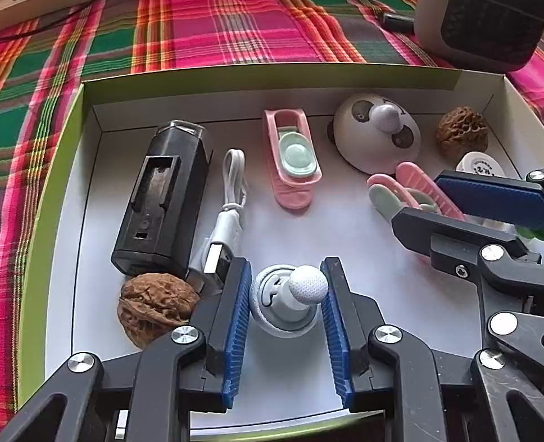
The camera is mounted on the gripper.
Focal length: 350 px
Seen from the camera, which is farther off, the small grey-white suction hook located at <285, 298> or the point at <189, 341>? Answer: small grey-white suction hook located at <285, 298>
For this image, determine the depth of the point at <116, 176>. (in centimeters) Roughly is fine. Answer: 15
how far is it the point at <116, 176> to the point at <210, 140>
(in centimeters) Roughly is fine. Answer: 5
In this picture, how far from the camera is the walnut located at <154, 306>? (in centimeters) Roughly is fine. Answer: 10
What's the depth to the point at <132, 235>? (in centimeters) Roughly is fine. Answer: 12
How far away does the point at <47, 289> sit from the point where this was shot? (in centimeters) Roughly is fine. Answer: 10
